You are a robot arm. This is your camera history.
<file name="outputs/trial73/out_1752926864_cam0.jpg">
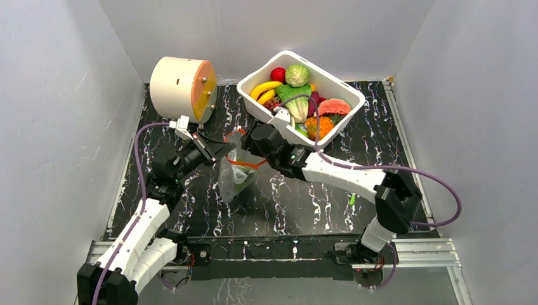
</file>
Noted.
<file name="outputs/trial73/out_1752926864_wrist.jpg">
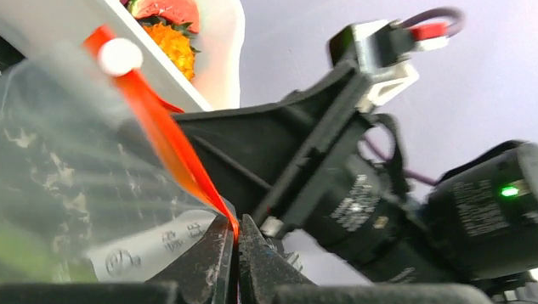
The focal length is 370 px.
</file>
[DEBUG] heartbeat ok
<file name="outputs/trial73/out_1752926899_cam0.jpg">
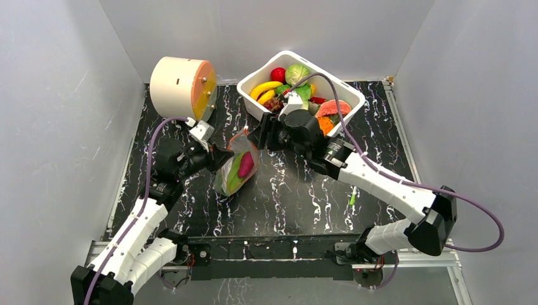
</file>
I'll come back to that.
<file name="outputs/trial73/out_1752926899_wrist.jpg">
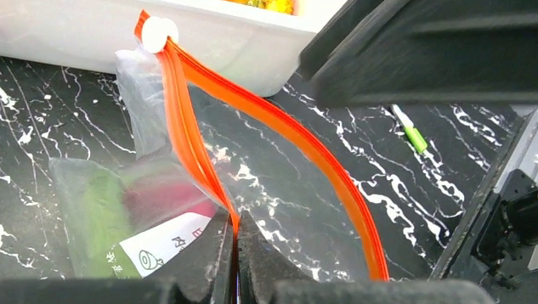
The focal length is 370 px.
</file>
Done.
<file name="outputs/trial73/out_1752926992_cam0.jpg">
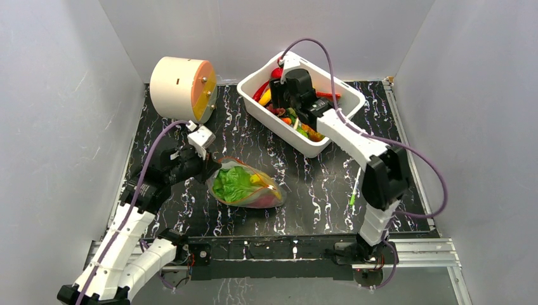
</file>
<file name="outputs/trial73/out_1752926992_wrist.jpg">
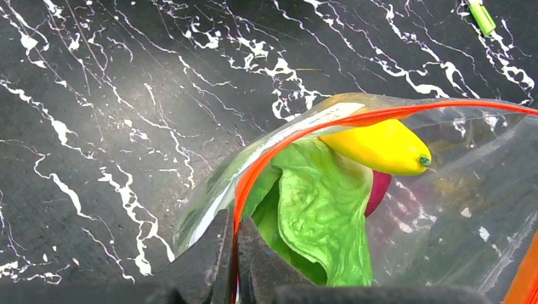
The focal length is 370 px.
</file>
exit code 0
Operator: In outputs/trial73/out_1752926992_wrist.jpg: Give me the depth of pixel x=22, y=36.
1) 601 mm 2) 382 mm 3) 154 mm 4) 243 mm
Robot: 2) 382 mm
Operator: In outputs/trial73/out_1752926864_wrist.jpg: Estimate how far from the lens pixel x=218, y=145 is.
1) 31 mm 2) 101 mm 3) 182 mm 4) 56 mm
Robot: 3) 182 mm
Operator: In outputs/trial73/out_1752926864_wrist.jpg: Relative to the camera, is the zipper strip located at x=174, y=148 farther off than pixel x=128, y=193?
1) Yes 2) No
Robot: 2) No
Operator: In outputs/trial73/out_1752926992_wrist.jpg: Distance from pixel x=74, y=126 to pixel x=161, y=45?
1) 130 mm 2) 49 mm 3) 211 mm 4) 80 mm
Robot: 1) 130 mm
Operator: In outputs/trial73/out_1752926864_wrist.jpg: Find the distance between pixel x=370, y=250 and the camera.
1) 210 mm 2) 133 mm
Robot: 1) 210 mm
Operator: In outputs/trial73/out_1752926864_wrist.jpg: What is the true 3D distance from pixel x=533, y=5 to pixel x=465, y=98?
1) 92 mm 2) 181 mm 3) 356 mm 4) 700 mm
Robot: 2) 181 mm
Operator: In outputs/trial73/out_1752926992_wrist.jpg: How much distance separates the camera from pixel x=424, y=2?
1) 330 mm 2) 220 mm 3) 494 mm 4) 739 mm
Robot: 3) 494 mm
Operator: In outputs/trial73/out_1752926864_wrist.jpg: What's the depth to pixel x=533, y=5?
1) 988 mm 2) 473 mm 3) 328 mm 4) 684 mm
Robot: 4) 684 mm
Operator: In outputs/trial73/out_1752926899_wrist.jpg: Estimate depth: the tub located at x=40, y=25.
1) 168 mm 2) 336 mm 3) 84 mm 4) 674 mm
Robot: 2) 336 mm
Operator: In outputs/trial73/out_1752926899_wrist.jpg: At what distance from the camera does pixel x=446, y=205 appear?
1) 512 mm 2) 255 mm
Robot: 1) 512 mm
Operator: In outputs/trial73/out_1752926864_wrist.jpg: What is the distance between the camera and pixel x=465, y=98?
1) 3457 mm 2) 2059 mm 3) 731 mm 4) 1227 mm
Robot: 3) 731 mm
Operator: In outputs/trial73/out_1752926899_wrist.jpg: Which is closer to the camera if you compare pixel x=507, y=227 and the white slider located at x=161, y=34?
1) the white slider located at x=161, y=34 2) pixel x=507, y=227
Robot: 1) the white slider located at x=161, y=34
